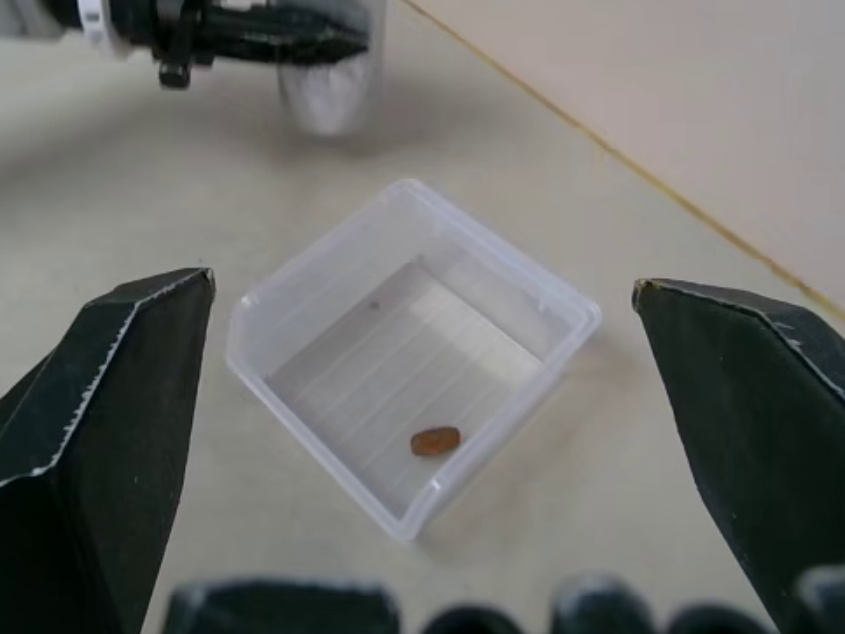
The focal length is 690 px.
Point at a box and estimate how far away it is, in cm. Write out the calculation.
Pixel: (415, 380)
Edges: (303, 445), (499, 237)
Apparent size = √((499 - 303)² + (445 - 237)²) = 286 px
Real size ≈ 10.9 cm
Depth = focal length · real size / apparent size = 690 · 10.9 / 286 = 26.3 cm
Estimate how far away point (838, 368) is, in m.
0.07
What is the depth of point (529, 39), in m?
0.39
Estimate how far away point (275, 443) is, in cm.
24.8
